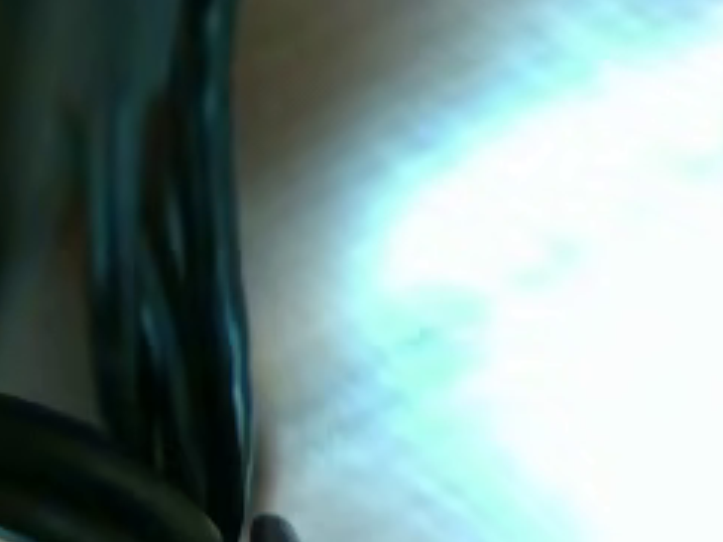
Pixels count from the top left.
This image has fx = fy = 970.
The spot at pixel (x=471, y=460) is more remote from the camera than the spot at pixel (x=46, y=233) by 0.9 inches.
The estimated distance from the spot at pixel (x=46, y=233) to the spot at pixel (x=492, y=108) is 1.5 inches.
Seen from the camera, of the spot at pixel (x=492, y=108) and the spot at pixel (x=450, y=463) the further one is the spot at pixel (x=450, y=463).
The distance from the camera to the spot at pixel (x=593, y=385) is 3.7 inches.
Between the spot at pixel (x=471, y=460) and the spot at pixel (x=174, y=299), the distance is 1.4 inches.
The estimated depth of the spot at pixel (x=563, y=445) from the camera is 3.9 inches.
